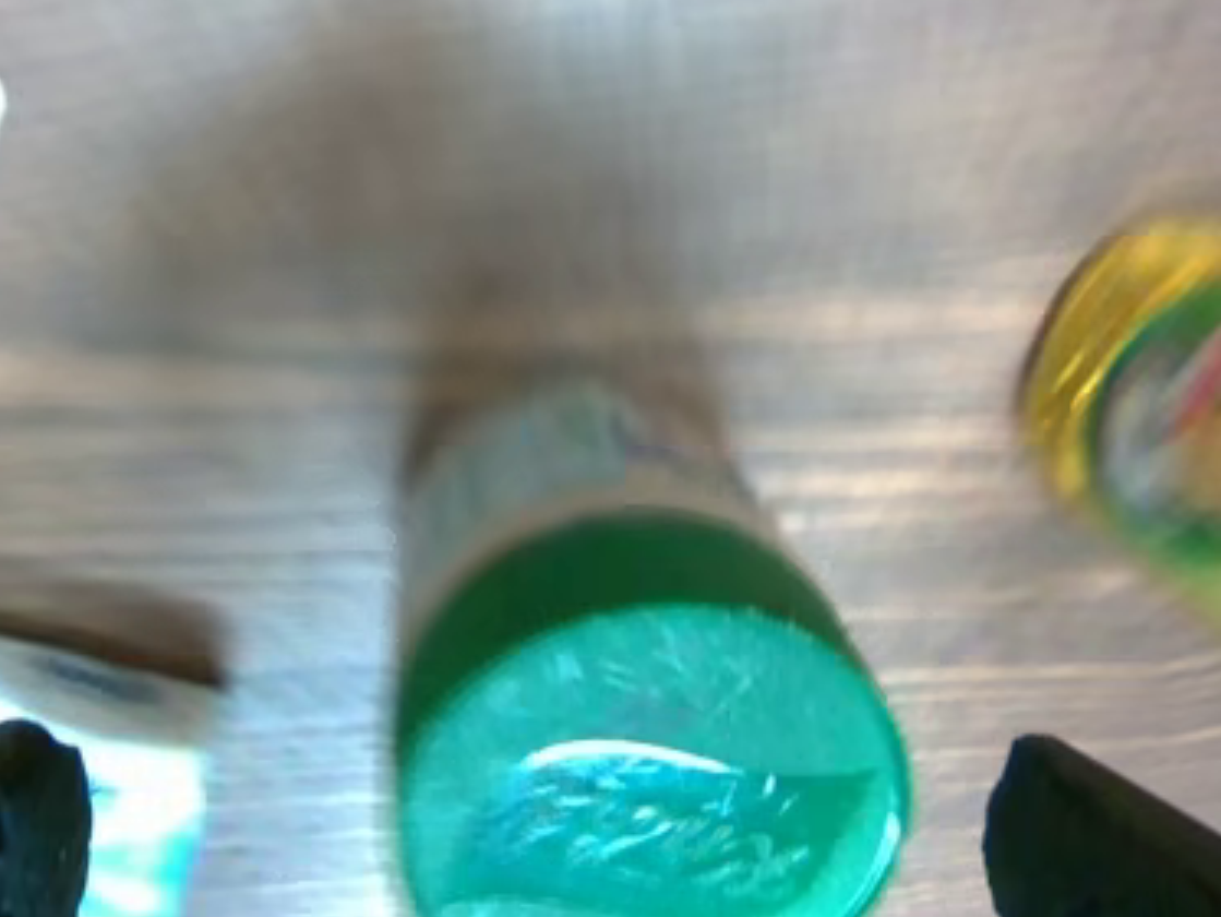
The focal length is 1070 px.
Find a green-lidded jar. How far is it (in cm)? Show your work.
Pixel: (656, 754)
Edge pixels: (400, 689), (875, 689)
Size in pixels = 875 - 400 = 475 px
Actual size: about 5.8 cm
Depth = focal length * actual size / size in pixels = 1070 * 5.8 / 475 = 13.1 cm
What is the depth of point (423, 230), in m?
0.189
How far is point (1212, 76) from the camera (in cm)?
19.2
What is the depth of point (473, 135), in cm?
18.5
